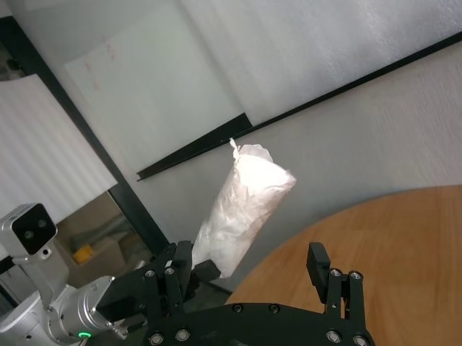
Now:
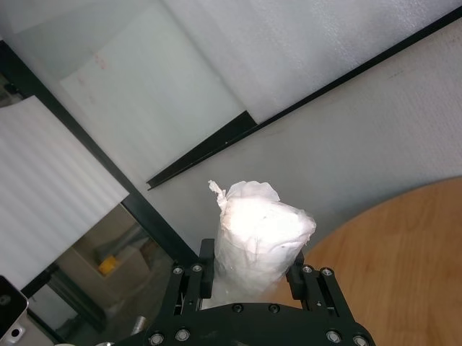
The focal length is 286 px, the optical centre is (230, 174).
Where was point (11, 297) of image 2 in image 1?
[47, 223]
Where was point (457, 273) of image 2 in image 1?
[401, 260]
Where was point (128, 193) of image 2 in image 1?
[116, 182]
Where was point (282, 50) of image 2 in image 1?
[283, 63]
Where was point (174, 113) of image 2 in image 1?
[176, 108]
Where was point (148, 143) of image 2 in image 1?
[145, 135]
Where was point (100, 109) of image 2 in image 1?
[102, 96]
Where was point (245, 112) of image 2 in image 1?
[243, 114]
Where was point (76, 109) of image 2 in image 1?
[76, 93]
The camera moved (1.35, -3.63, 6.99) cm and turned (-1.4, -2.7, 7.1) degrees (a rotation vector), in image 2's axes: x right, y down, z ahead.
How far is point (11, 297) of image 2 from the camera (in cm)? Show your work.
Same point in image 1: (47, 223)
Lens distortion: small
Corrected for the turn = (47, 223) rotated by (1.4, 2.7, -7.1) degrees = (73, 235)
Parallax in x = 73 - 11 = 62 px
Pixels from centre = 73 - 230 = -157 px
Depth = (focal length * move right - pixels from centre * move ahead) / parallax = (286 * 1.35 - (-157) * 6.99) / 62 = (386.1 - (-1097.43)) / 62 = 1483.53 / 62 = 23.9 cm
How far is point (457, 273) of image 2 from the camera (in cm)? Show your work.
Same point in image 1: (401, 260)
Lens distortion: small
Corrected for the turn = (401, 260) rotated by (1.4, 2.7, -7.1) degrees = (428, 232)
Parallax in y = 232 - 273 = -41 px
Pixels from centre = 232 - 174 = 58 px
Depth = (focal length * move down - pixels from centre * move ahead) / parallax = (286 * (-3.63) - 58 * 6.99) / (-41) = (-1038.18 - 405.42) / (-41) = -1443.6 / (-41) = 35.2 cm
